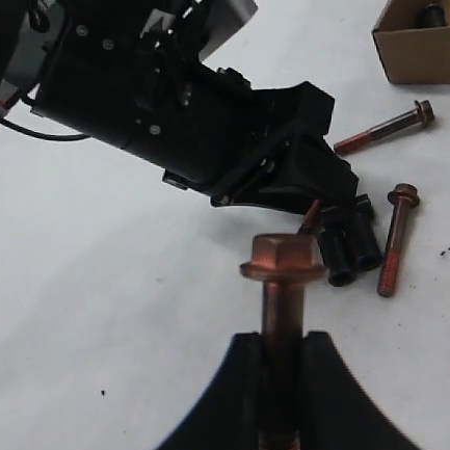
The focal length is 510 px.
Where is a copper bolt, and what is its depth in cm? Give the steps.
Pixel: (403, 197)
Edges: (393, 294), (405, 184)
Span in the image = √((405 − 393)² + (294 − 184)²) = 111 px
Physical span ≈ 7.3 cm
Distance from the camera = focal length × physical span ÷ span in the image = 510 × 7.3 ÷ 111 = 33.5 cm
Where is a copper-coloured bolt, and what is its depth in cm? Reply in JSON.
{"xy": [283, 262], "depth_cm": 10.7}
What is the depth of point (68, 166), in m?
0.542
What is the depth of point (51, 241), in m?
0.478
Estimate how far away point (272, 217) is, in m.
0.384
